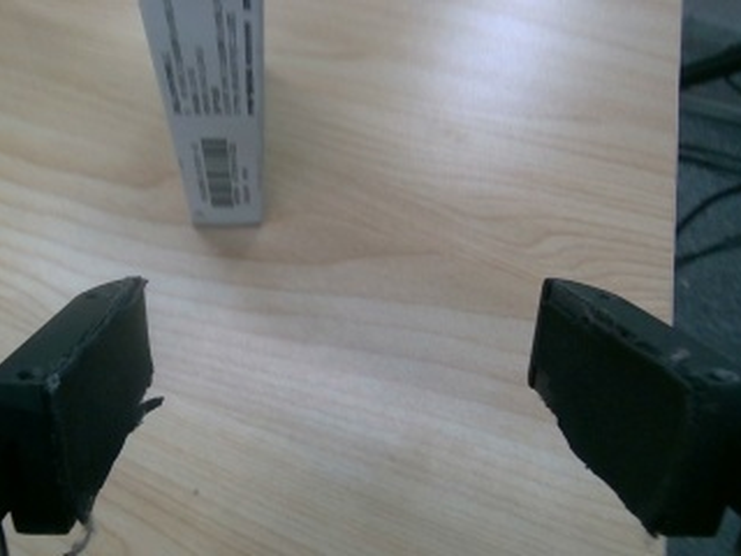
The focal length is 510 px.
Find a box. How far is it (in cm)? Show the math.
Pixel: (209, 116)
Endpoints: (165, 113), (262, 113)
Size in the image = 262 - 165 = 97 px
Real size ≈ 2.8 cm
Distance from the camera = focal length · real size / size in the image = 510 · 2.8 / 97 = 14.7 cm
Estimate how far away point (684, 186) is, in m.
1.047
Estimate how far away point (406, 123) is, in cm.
22.6
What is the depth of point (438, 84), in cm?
23.7
